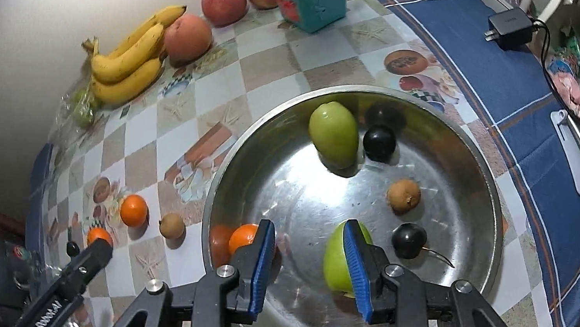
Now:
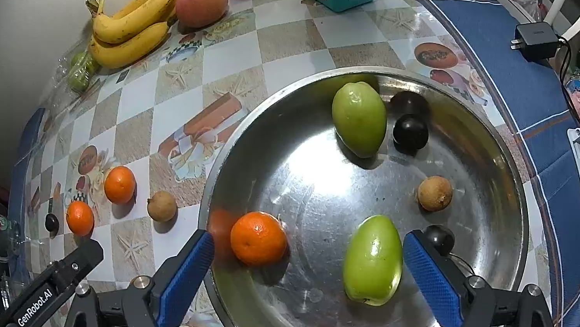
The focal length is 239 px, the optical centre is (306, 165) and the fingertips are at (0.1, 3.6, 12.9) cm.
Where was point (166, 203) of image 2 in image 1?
[175, 223]
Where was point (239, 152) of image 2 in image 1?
[231, 175]
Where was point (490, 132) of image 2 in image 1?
[455, 131]
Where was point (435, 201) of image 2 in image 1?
[403, 202]
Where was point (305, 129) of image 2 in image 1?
[288, 147]
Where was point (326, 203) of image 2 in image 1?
[309, 212]
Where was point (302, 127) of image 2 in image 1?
[285, 146]
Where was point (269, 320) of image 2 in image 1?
[267, 315]
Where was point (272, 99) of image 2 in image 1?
[255, 126]
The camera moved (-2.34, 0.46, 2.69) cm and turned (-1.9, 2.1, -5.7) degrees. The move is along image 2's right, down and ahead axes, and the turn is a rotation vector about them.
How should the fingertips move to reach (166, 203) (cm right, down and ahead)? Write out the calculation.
Match in image 1: (175, 223)
Lens distortion: too large to triangulate
Estimated depth ≈ 16.5 cm
Right of the camera ≈ -11.2 cm
Down from the camera ≈ 3.0 cm
From the fingertips = (right, down, depth) - fingertips = (-11.2, 3.0, 16.5) - (0.1, 3.6, 12.9) = (-11.3, -0.6, 3.6) cm
Between the fingers? no
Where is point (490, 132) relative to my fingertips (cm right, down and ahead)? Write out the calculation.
Match in image 1: (455, 131)
Lens distortion: too large to triangulate
Estimated depth ≈ 14.0 cm
Right of the camera ≈ 13.9 cm
Down from the camera ≈ -2.5 cm
From the fingertips = (right, down, depth) - fingertips = (13.9, -2.5, 14.0) - (0.1, 3.6, 12.9) = (13.8, -6.1, 1.1) cm
Between the fingers? no
